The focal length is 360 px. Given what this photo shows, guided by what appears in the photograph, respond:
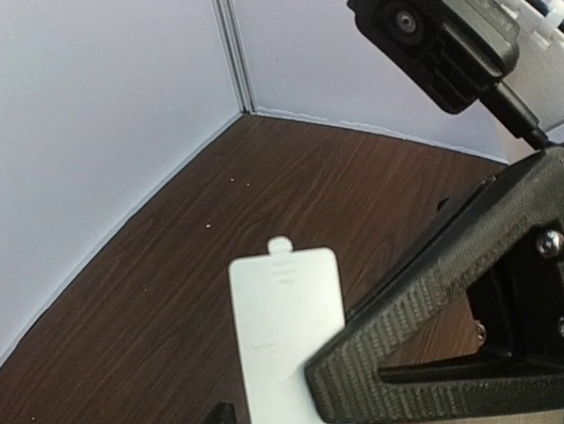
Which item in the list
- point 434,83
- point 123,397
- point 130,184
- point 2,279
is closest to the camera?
point 434,83

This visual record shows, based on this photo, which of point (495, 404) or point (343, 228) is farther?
point (343, 228)

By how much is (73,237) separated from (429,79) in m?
0.602

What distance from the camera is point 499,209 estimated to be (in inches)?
2.62

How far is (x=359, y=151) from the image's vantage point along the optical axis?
0.631 metres

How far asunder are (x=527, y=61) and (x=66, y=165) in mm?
598

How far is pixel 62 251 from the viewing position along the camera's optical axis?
0.527m

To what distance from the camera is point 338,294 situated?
0.077 metres

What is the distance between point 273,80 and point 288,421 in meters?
0.790

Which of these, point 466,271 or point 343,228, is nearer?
point 466,271

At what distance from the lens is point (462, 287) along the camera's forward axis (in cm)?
6.7

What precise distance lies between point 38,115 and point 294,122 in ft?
1.629

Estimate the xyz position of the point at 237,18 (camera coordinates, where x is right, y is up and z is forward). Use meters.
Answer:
(-0.100, 0.429, 0.718)

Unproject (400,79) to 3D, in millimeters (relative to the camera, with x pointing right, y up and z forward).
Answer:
(217, 246, 610)

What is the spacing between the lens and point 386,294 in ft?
0.243

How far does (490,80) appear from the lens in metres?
0.084

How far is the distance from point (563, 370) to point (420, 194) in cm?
49.0

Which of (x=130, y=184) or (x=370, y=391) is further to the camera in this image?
(x=130, y=184)

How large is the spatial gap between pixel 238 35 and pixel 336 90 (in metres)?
0.260

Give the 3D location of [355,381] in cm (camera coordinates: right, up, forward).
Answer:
(1.5, -3.5, 6.8)

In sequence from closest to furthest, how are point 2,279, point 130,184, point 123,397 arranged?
point 123,397 < point 2,279 < point 130,184

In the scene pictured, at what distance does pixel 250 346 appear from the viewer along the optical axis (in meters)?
0.074

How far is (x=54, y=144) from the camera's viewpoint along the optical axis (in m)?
0.482
